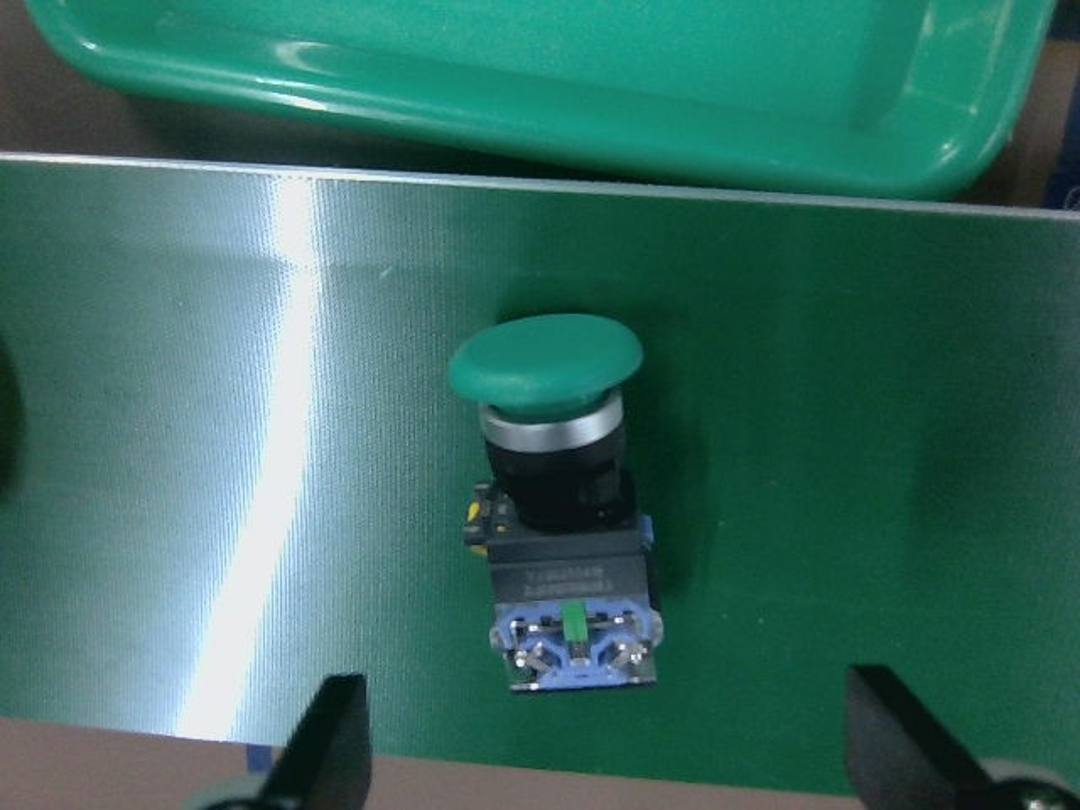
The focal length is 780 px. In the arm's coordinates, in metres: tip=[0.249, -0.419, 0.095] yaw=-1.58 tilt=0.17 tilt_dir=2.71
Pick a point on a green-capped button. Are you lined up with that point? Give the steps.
Green-capped button: at (545, 367)
Going straight down, the gripper lands at: (601, 679)
Error right in the image ≈ -0.011 m
Error up in the image ≈ 0.066 m
Image right, in the arm's axes = (cos(yaw), sin(yaw)) = (cos(-1.58), sin(-1.58)) = (-0.009, -1.000)
Image up, in the arm's axes = (-sin(yaw), cos(yaw)) = (1.000, -0.009)
Move = error right · image right + error up · image up = -0.011 · (-0.009, -1.000) + 0.066 · (1.000, -0.009) = (0.066, 0.010) m
Goal = tip + move = (0.249, -0.419) + (0.066, 0.010) = (0.315, -0.409) m
Distance to move = √(0.066² + 0.010²) = 0.067 m
Lined up (within 0.02 m)? 0.067 ≥ 0.02, so no
